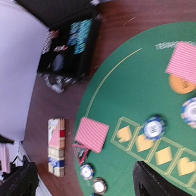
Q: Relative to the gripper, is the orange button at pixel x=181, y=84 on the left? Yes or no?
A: No.
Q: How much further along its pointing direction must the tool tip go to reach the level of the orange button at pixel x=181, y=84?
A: The gripper's remaining advance to be level with the orange button at pixel x=181, y=84 is 11.6 centimetres.
